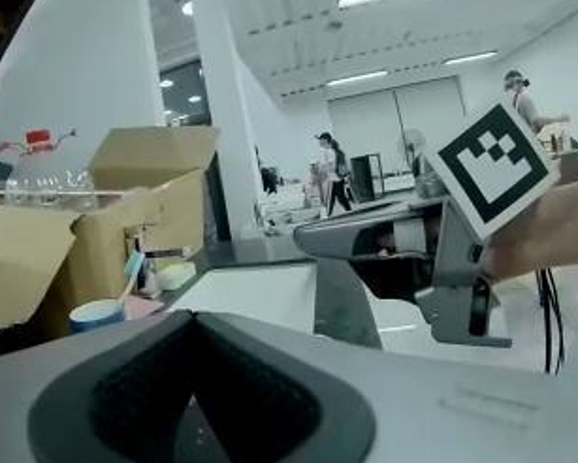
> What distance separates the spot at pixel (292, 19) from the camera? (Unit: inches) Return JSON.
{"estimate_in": 113.3}
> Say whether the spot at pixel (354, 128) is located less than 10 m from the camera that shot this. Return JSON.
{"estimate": true}
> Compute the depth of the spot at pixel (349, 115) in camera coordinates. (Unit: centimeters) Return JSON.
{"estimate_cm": 474.6}
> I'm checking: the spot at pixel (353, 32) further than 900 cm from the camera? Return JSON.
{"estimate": false}
